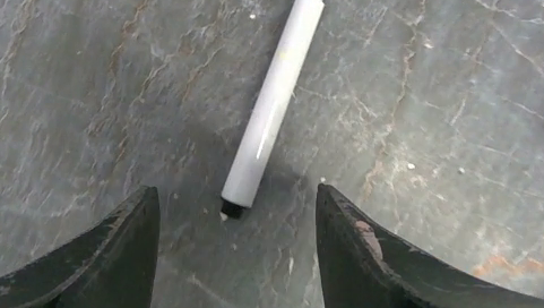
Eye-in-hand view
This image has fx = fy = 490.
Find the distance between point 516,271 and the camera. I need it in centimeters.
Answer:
17.1 cm
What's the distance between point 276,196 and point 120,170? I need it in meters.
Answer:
0.050 m
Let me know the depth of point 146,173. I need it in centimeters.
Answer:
15.4 cm
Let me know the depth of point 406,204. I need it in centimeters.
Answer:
16.4 cm
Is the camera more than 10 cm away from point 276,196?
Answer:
Yes
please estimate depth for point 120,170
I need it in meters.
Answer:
0.153 m
